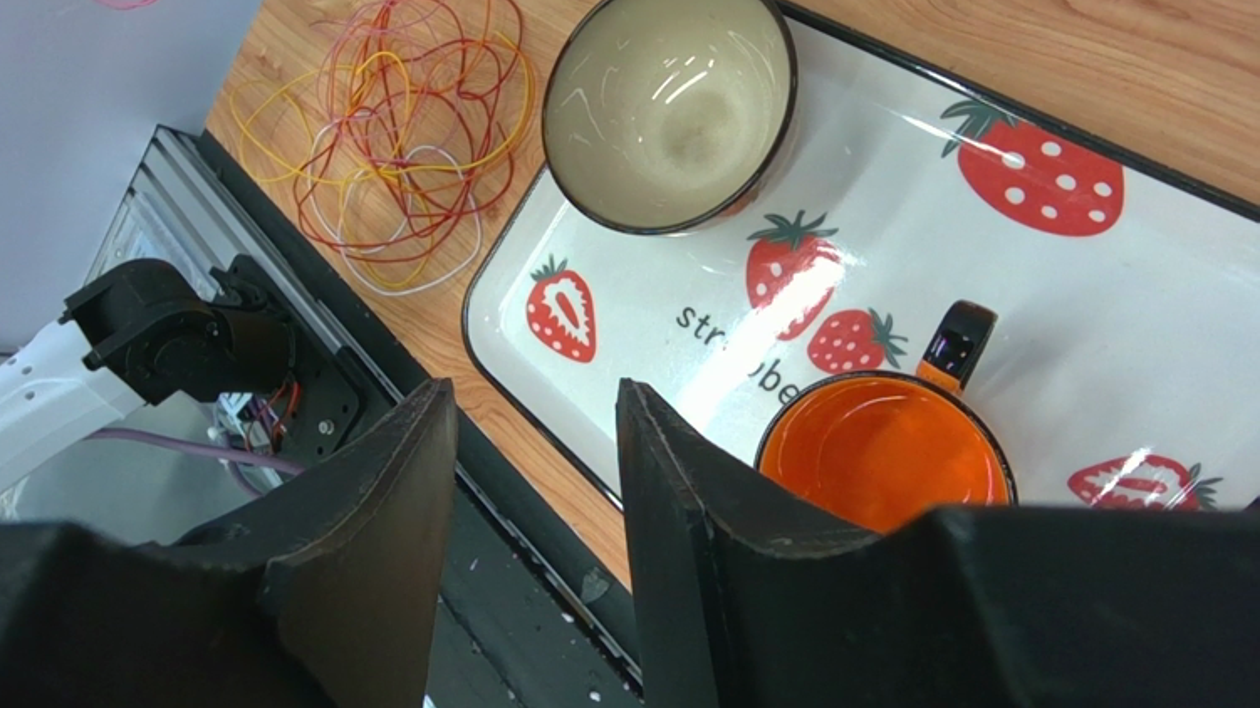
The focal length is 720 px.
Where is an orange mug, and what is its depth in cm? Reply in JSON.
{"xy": [879, 448], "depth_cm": 33.1}
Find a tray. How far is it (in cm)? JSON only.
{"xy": [1113, 279], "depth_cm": 29.4}
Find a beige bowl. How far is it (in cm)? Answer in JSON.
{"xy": [671, 91], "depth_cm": 39.1}
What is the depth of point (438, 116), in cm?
51.4
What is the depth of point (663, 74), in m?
0.39
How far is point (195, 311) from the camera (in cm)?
46.3
